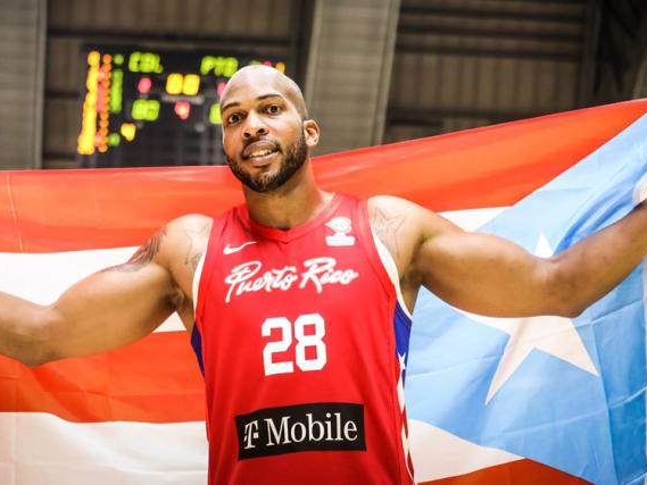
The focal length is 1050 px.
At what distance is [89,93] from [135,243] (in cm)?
581

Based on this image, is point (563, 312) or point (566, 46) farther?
point (566, 46)

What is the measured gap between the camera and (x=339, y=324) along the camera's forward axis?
284cm

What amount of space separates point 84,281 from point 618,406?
180cm

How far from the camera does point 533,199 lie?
3.76 m

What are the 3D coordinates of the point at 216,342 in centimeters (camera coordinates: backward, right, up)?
(-290, -30, -28)

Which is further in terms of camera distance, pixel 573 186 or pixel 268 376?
pixel 573 186

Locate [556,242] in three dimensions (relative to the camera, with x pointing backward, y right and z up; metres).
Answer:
(-3.61, 0.80, 0.00)

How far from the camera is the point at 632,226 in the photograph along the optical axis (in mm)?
3185

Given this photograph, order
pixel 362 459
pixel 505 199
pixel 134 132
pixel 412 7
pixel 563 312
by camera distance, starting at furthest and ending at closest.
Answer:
pixel 412 7, pixel 134 132, pixel 505 199, pixel 563 312, pixel 362 459

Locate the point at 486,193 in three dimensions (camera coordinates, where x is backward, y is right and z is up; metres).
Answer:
(-3.83, 0.59, 0.18)

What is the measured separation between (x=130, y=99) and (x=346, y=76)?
200 centimetres

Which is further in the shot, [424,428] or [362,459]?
[424,428]

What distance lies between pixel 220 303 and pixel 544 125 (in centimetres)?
154

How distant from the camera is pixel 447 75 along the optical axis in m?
10.9

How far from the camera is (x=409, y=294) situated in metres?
3.11

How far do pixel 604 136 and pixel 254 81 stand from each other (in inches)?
56.3

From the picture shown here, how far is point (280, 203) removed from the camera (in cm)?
300

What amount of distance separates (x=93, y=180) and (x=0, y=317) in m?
0.81

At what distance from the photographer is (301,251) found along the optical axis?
2956 mm

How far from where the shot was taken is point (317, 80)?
381 inches

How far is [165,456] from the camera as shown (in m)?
3.69

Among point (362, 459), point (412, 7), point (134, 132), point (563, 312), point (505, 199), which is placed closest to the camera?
point (362, 459)
